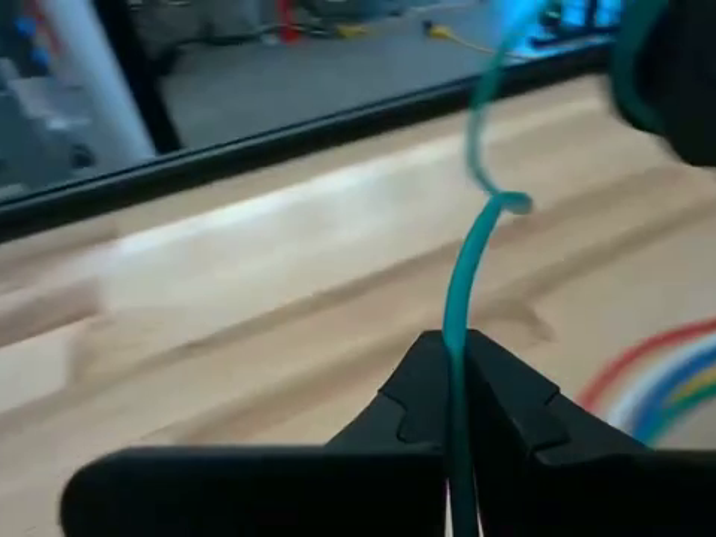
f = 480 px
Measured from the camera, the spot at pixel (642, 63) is 13.8 cm away.
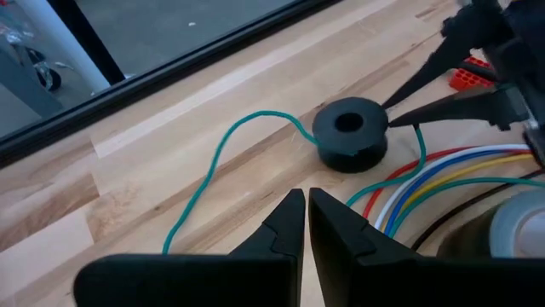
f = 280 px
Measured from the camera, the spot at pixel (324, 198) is 9.3 cm away.
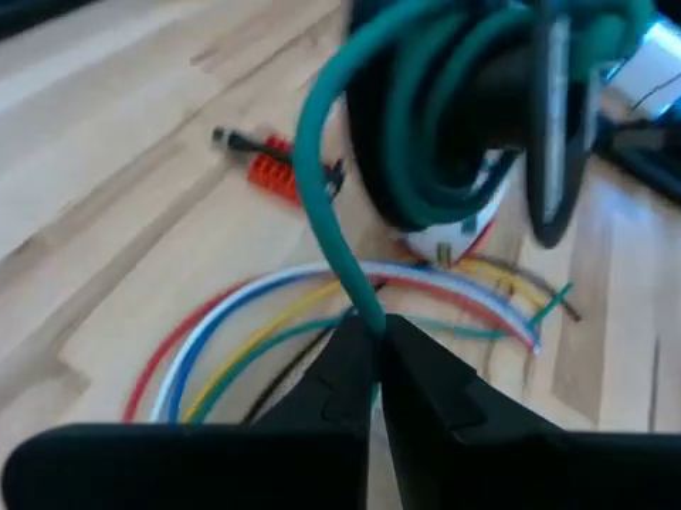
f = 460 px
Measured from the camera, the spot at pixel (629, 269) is 47.0 cm away.
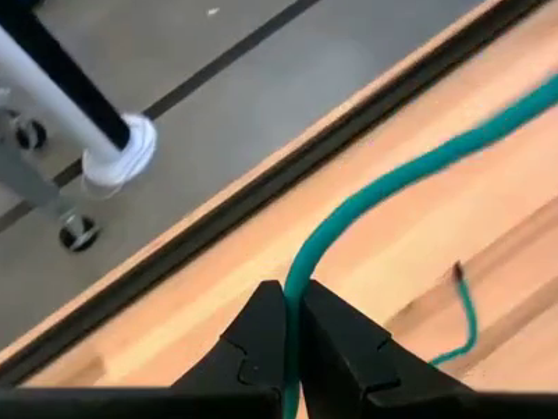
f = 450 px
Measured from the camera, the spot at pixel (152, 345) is 37.1 cm away.
